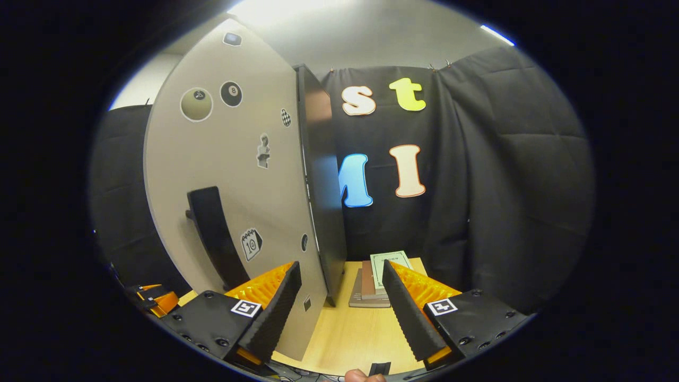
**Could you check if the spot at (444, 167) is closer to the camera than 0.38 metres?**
no

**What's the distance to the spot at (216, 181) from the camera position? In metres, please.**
0.136 metres

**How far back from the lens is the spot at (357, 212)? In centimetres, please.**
84.3 centimetres

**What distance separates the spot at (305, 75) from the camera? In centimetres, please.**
33.8 centimetres

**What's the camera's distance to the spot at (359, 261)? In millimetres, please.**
873 millimetres

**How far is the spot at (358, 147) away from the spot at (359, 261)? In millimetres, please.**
696 millimetres

